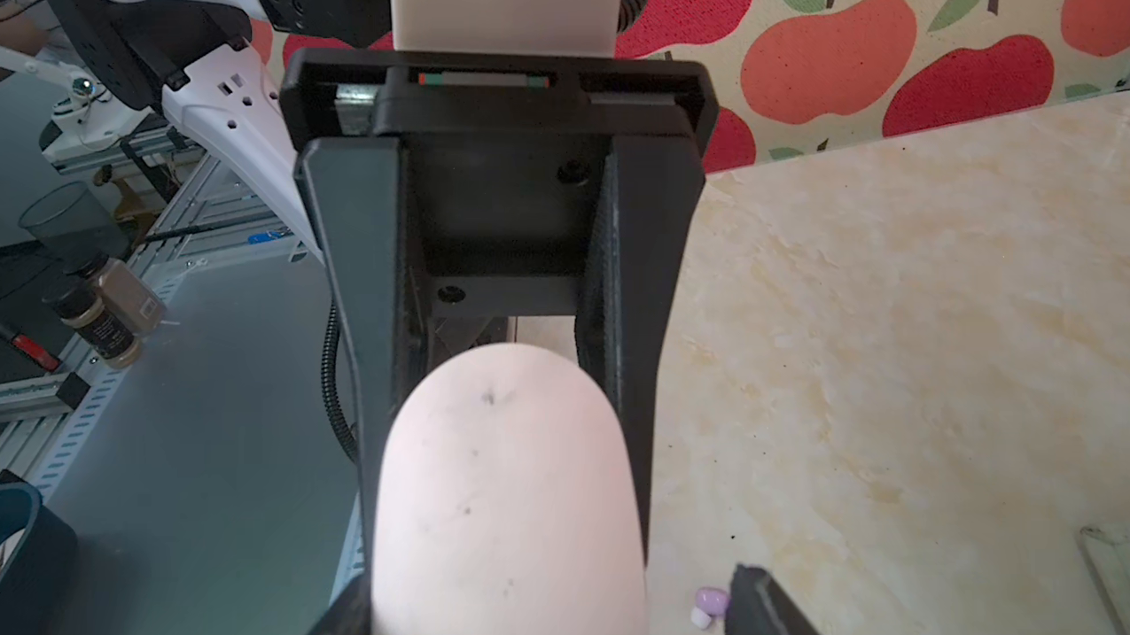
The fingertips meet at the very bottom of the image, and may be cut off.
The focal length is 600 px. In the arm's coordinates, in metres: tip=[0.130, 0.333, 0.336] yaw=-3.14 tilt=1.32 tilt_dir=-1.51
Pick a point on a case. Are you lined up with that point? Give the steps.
Case: at (509, 585)
Where the gripper would land if it went straight down: (557, 607)
Offset right in the picture: about -0.001 m
Offset up in the picture: about -0.006 m (measured parallel to the ground, though from here the point appears above the landing spot)
Picture right, in the arm's axes = (cos(yaw), sin(yaw)) = (cos(-3.14), sin(-3.14)) = (-1.000, -0.002)
Picture up, in the arm's axes = (-sin(yaw), cos(yaw)) = (0.002, -1.000)
Move = offset right * picture right + offset up * picture up = -0.001 * (-1.000, -0.002) + (-0.006) * (0.002, -1.000) = (0.001, 0.006) m
Target = tip + move = (0.130, 0.333) + (0.001, 0.006) = (0.131, 0.339) m
Length of the move = sqrt(0.001^2 + 0.006^2) = 0.006 m
Lined up (within 0.02 m)? 0.006 < 0.02, so yes
